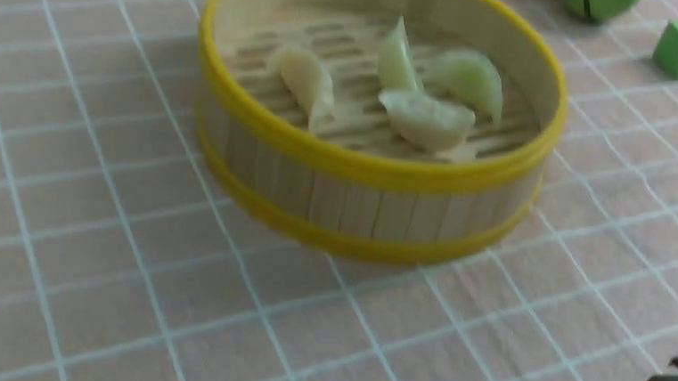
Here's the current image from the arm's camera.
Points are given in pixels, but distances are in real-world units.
- what is distance between point (146, 279) and point (374, 260)
- 0.123 m
- Does point (143, 326) appear deeper in the image than point (62, 150)? Reply YES or NO.
- NO
- How far is point (146, 279) from where the picture was taken?
- 0.413 m
- Quick one: depth of point (185, 124)?
- 0.507 m
- Can you measure point (522, 145) to point (248, 77)?
- 0.168 m
- how far between point (185, 124) and point (62, 150)
- 0.075 m
- Estimate the distance from the camera to point (374, 260).
- 0.449 m
